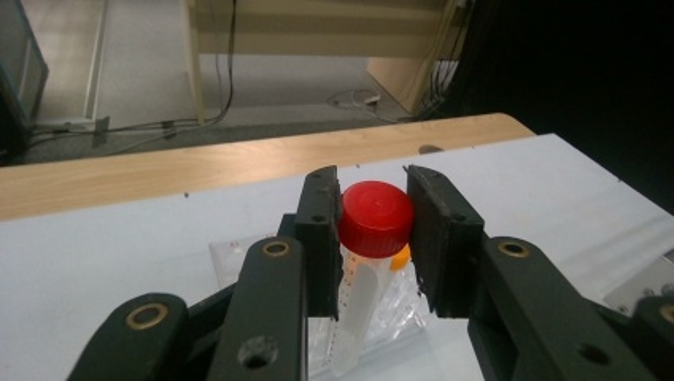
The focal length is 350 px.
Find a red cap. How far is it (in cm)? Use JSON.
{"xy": [377, 213], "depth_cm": 9.8}
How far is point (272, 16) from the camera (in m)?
1.348
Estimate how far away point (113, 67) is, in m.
1.848
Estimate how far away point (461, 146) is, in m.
0.550
